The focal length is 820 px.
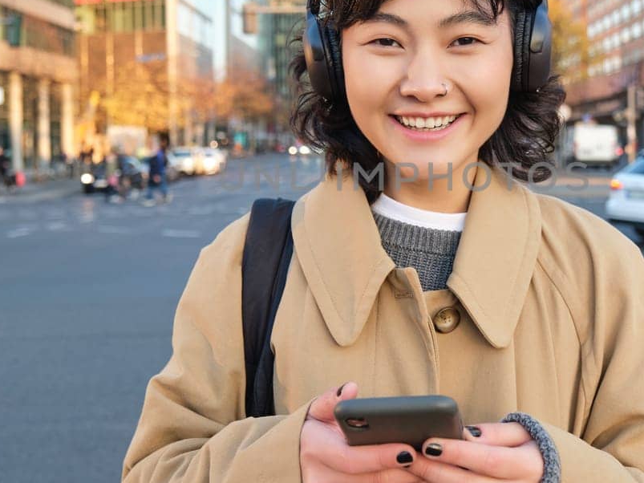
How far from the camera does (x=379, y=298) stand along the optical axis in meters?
1.32

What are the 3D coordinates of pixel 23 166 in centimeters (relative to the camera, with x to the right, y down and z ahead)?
(-1628, -420, 4673)

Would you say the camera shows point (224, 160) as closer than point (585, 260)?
No

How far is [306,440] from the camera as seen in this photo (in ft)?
3.76

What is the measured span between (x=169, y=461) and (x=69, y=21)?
2157 inches

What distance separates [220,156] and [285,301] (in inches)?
1906

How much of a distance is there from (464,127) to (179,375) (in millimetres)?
623

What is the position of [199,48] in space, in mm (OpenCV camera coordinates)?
(-11483, -18220, 77602)

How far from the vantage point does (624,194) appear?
11.6 meters

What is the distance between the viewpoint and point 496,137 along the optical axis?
153 centimetres

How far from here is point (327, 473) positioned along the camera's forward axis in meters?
1.13

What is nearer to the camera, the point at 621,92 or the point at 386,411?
the point at 386,411

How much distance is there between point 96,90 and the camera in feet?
150

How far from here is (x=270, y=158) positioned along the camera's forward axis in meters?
63.1

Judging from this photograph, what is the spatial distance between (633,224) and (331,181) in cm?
1104

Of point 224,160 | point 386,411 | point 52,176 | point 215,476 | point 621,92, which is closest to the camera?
point 386,411

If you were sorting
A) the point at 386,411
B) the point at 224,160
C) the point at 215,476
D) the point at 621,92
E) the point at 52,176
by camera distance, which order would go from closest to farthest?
the point at 386,411
the point at 215,476
the point at 52,176
the point at 224,160
the point at 621,92

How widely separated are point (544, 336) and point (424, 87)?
0.45 metres

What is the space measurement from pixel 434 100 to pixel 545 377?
0.48 metres

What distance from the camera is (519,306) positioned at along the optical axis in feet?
4.22

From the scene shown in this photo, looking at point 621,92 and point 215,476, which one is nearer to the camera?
point 215,476

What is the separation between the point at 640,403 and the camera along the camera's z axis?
50.0 inches

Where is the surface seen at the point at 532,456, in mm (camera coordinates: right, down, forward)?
(280, 284, 1091)
